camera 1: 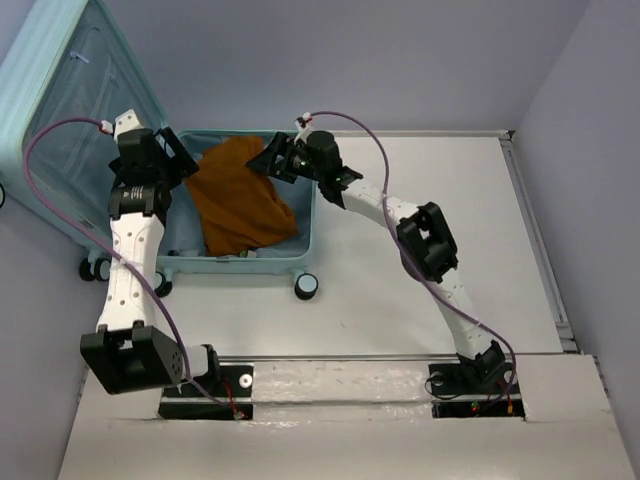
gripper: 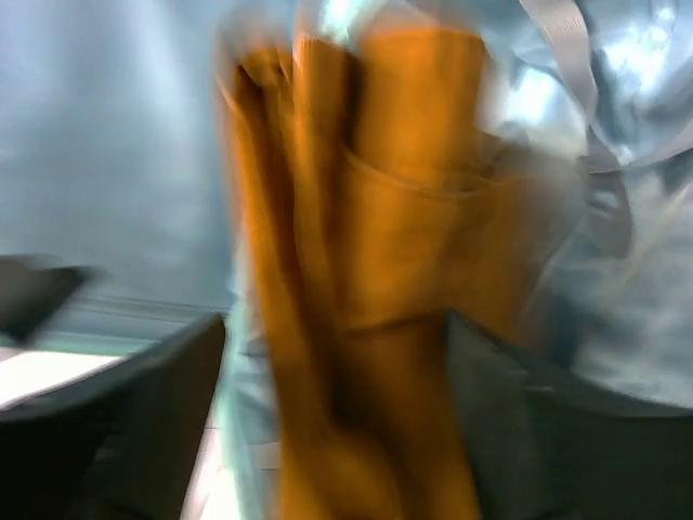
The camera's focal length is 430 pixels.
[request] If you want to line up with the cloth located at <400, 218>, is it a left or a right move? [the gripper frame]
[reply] right
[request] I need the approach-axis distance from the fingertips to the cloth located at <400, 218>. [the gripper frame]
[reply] Approximately 0.4 inches.
